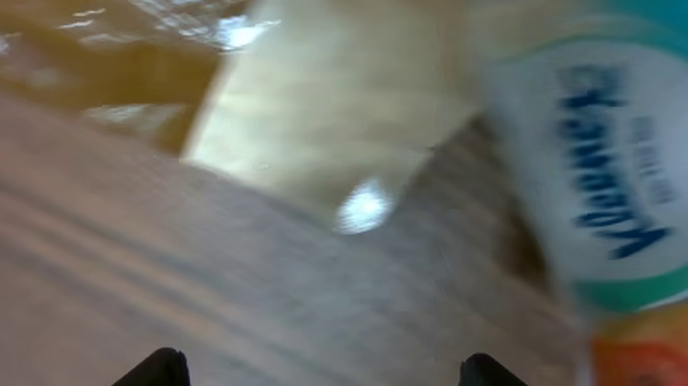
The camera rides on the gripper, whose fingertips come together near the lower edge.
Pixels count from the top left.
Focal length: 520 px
Query: Do you know how far the fingertips are from the teal packet @ column 660, row 35?
Result: 7.4cm
